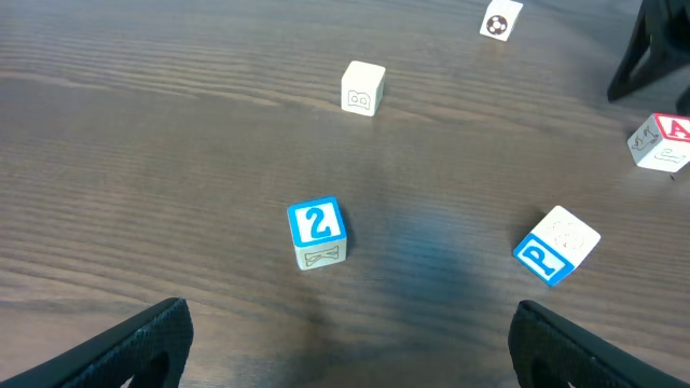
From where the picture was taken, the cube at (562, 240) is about 0.20 m away.
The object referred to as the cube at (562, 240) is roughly 0.04 m long.
